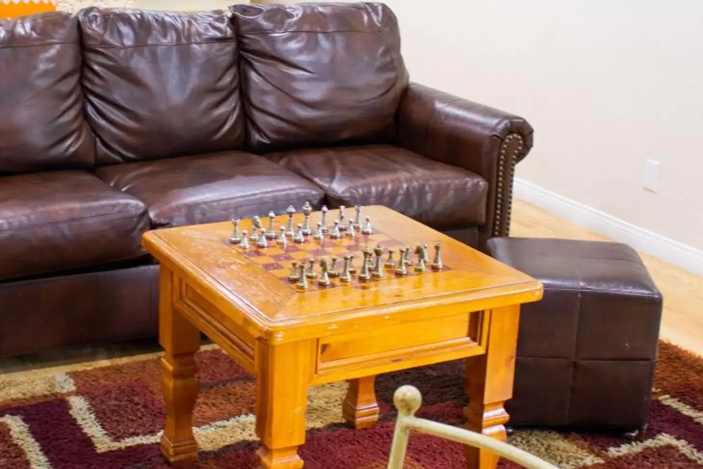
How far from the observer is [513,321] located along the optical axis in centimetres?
271

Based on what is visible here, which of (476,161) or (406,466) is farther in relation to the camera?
(476,161)

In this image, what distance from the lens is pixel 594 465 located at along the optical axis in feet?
10.3

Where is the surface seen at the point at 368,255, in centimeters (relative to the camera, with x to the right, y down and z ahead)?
(4, 5, 273)

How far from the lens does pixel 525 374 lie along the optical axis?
3.23 metres

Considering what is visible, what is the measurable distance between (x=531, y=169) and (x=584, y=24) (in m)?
0.73

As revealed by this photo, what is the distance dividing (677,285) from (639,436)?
51.0 inches

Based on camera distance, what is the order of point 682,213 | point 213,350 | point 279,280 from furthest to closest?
point 682,213
point 213,350
point 279,280

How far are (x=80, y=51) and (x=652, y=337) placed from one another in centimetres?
196

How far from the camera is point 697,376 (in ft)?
12.1

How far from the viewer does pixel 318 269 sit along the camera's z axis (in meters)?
2.66

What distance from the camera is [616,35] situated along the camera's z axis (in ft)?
15.8

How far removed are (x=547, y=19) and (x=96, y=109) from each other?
2.12 meters

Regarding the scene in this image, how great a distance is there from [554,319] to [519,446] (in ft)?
1.08

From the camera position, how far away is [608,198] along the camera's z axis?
16.4 feet

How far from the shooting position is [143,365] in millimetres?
3545

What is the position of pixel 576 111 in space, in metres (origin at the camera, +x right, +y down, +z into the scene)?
(0.91, -0.50, 5.08)

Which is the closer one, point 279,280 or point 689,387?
point 279,280

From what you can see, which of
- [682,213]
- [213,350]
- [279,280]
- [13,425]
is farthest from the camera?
[682,213]

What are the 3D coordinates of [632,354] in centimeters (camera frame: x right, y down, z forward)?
(71, 30, 322)

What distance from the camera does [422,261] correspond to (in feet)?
9.08

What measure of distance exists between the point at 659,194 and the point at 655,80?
43 centimetres
